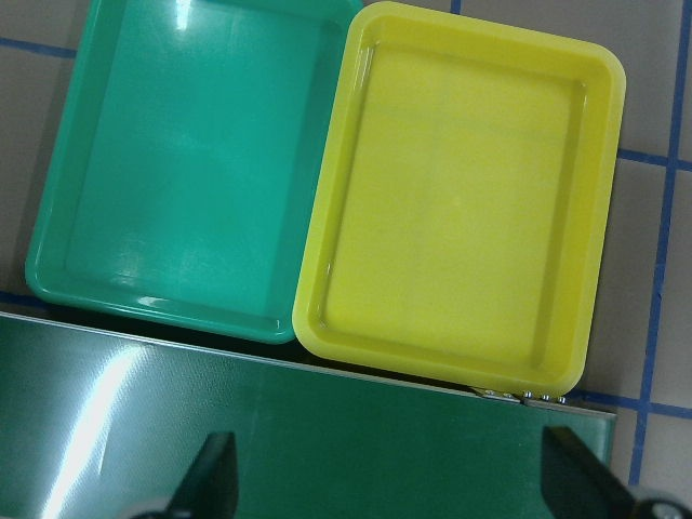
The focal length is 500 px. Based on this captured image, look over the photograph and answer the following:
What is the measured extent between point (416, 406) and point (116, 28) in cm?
44.1

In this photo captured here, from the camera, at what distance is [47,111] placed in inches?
18.70

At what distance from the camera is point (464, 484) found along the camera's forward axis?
1.294 ft

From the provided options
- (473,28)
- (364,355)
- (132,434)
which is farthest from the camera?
(473,28)

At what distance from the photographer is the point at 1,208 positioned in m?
0.47

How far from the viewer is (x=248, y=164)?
1.559ft

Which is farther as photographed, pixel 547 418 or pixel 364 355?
pixel 364 355

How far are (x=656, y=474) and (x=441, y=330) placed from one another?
0.24 metres

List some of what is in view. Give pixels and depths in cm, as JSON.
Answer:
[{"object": "yellow tray", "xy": [466, 216], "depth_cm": 47.7}]

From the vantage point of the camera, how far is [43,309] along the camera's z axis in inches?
18.10

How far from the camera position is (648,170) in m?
0.49

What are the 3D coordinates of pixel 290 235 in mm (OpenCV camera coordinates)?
(-54, -23, 471)

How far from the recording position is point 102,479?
386 mm

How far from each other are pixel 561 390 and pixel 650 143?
259 millimetres

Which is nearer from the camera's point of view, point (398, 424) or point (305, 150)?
point (398, 424)

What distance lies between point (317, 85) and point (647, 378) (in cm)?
41.9

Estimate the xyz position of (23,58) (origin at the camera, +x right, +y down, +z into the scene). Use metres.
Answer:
(-0.311, -0.192, 0.478)

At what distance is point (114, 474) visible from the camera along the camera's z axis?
387 millimetres
